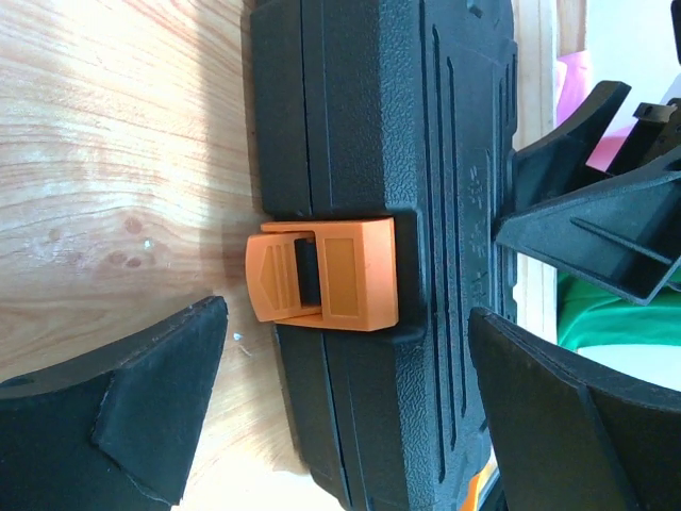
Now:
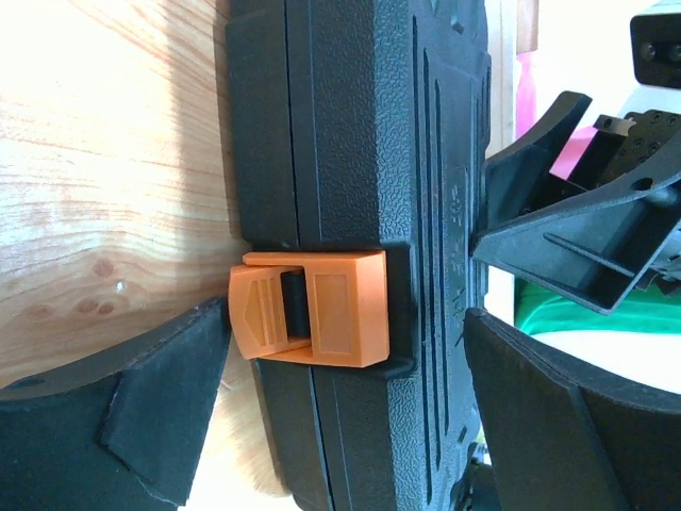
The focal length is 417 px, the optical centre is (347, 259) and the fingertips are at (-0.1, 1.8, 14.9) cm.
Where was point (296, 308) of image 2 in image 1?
[309, 273]
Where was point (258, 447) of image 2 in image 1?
[276, 417]
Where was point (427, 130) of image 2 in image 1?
[437, 104]
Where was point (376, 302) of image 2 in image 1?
[383, 266]
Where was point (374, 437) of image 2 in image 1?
[383, 405]
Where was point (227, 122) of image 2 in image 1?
[251, 104]
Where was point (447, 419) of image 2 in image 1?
[464, 401]
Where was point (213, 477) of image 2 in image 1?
[229, 443]
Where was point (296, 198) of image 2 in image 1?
[309, 168]
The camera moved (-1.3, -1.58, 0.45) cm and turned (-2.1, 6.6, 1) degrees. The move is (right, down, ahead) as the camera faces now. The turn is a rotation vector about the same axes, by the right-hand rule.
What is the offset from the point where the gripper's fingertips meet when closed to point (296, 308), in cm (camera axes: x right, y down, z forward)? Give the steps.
In image 1: (309, 273)
Lens distortion: small
With the camera's turn undone = (309, 273) rotated by (2.1, -6.6, -1) degrees = (260, 259)
Parallax in y = 259 - 308 = -49 px
Pixels from centre = 259 - 259 = 0 px
Depth = (focal length * move down - pixels from centre * move ahead) / parallax = (417 * (-1.58) - 0 * 0.45) / (-49) = (-658.86 - 0) / (-49) = -658.86 / (-49) = 13.4 cm
Right of the camera = (x - centre x) * depth / focal length = (296 - 347) * 13.4 / 417 = -1.6 cm
Down from the camera = (y - centre y) * depth / focal length = (308 - 259) * 13.4 / 417 = 1.6 cm
From the fingertips = (right, down, depth) - fingertips = (-1.6, 1.6, 13.4) - (-0.1, 1.8, 14.9) = (-1.5, -0.2, -1.5) cm
Between the fingers? maybe
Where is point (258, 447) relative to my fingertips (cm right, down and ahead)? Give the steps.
In image 1: (276, 417)
Lens distortion: small
With the camera's turn undone = (276, 417) rotated by (2.1, -6.6, -1) degrees = (229, 405)
Parallax in y = 405 - 447 = -42 px
Pixels from centre = 405 - 259 = 146 px
Depth = (focal length * move down - pixels from centre * move ahead) / parallax = (417 * (-1.58) - 146 * 0.45) / (-42) = (-658.86 - 65.7) / (-42) = -724.56 / (-42) = 17.3 cm
Right of the camera = (x - centre x) * depth / focal length = (258 - 347) * 17.3 / 417 = -3.7 cm
Down from the camera = (y - centre y) * depth / focal length = (447 - 259) * 17.3 / 417 = 7.8 cm
From the fingertips = (right, down, depth) - fingertips = (-3.7, 7.8, 17.3) - (-0.1, 1.8, 14.9) = (-3.6, 6.0, 2.4) cm
Between the fingers? no
